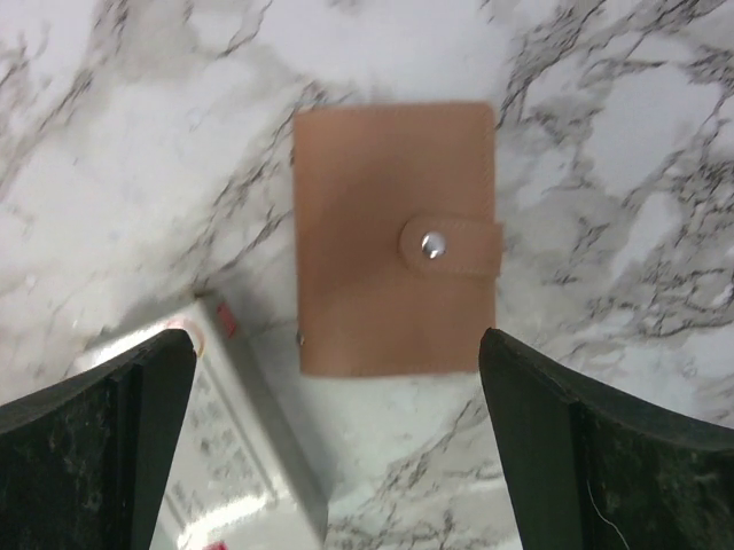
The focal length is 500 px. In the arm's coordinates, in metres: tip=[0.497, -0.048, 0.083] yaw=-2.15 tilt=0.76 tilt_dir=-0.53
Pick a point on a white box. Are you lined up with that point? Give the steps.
White box: pixel (242, 497)
Spot straight below the gripper: (344, 312)
Error right in the image ≈ -0.040 m
Error up in the image ≈ -0.070 m
Image right, in the arm's axes = (cos(yaw), sin(yaw)) = (cos(-2.15), sin(-2.15)) = (-0.547, -0.837)
Image up, in the arm's axes = (-sin(yaw), cos(yaw)) = (0.837, -0.547)
Move = error right · image right + error up · image up = -0.040 · (-0.547, -0.837) + (-0.070) · (0.837, -0.547) = (-0.037, 0.072) m
Target = tip + move = (0.497, -0.048) + (-0.037, 0.072) = (0.460, 0.024) m
Length of the move = √((-0.037)² + 0.072²) = 0.081 m
Lined up (within 0.02 m)? 0.081 ≥ 0.02, so no
